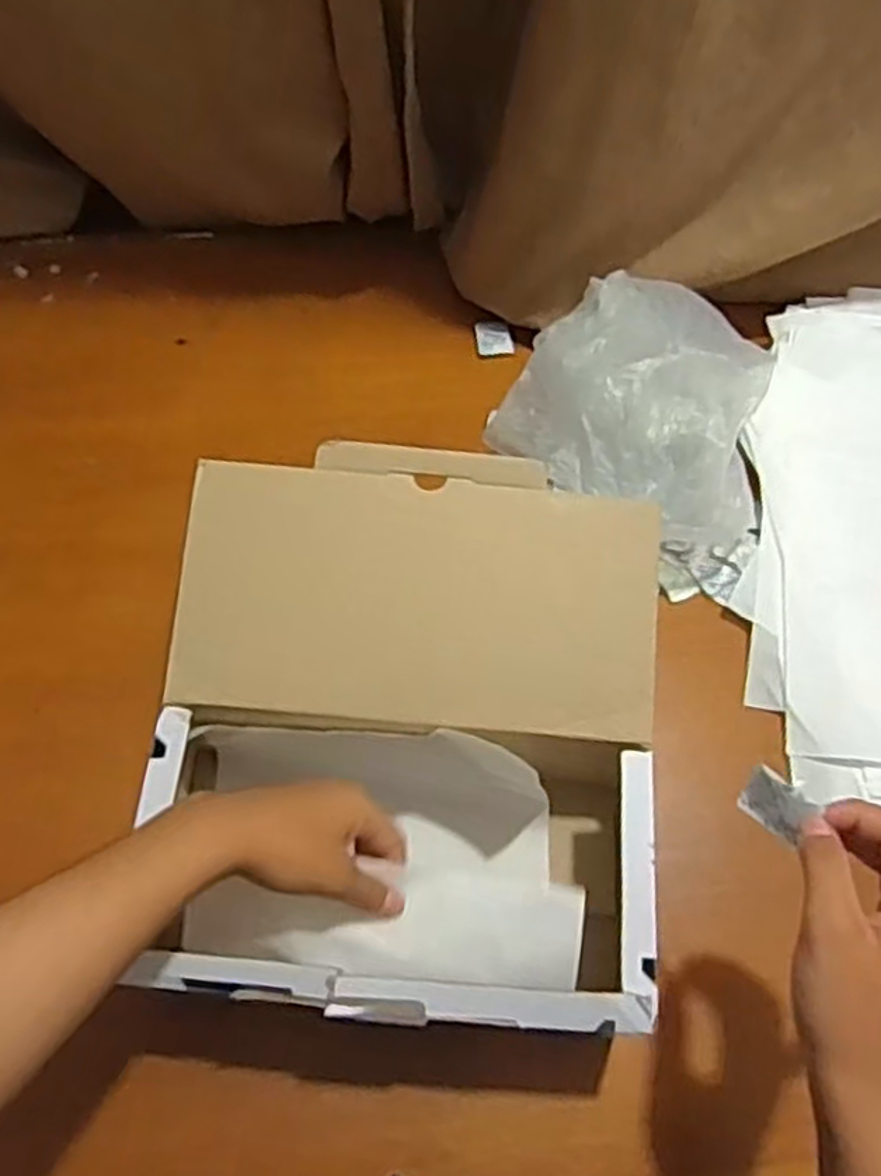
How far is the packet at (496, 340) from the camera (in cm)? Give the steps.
Edges: (474, 340), (513, 340)
Real size ≈ 3.3 cm
Size in pixels = 513 - 474 = 39 px
Focal length ≈ 940 px
Distance = focal length * real size / size in pixels = 940 * 3.3 / 39 = 79.5 cm
